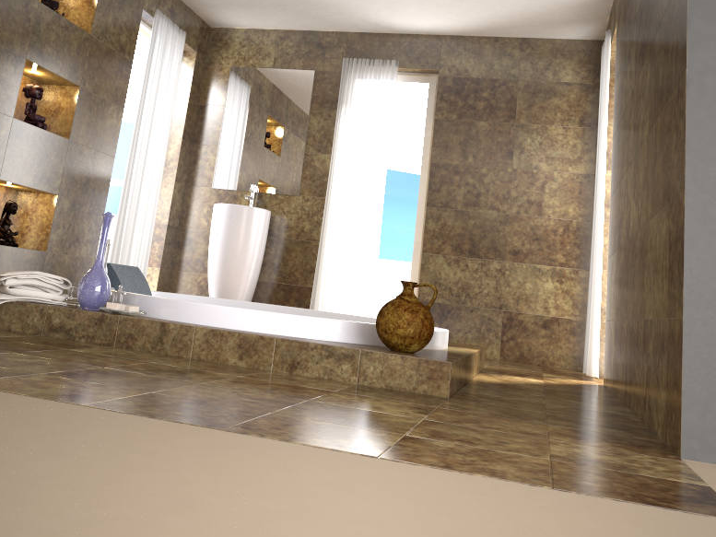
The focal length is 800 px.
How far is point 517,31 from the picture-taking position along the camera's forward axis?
240 inches

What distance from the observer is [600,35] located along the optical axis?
5.98 m

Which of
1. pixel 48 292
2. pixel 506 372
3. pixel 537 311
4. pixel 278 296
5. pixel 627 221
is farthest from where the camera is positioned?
pixel 278 296

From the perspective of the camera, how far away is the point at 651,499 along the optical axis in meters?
1.64

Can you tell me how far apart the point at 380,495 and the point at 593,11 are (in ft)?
16.2

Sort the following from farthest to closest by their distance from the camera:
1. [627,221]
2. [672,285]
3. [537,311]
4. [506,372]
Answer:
1. [537,311]
2. [506,372]
3. [627,221]
4. [672,285]

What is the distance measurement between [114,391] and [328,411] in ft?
1.84

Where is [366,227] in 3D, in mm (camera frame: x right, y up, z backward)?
(65, 323, -6358)

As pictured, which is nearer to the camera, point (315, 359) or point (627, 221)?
point (315, 359)

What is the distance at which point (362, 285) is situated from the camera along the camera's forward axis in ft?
20.7

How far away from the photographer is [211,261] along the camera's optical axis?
246 inches

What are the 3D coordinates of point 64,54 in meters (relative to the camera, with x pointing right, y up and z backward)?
(-1.84, 1.32, -4.79)

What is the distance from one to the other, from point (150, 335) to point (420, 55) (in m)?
3.94

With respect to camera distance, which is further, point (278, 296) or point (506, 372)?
point (278, 296)

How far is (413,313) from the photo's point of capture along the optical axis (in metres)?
3.16

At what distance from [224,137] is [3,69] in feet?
8.42

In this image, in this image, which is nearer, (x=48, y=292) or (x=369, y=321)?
(x=48, y=292)

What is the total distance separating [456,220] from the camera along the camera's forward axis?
6.24 metres

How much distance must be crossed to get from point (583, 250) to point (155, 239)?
11.0 feet

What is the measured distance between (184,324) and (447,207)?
134 inches

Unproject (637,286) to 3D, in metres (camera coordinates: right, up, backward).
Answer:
(1.13, -0.06, -3.34)

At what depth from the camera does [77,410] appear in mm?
1775

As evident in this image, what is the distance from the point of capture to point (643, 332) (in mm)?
3086
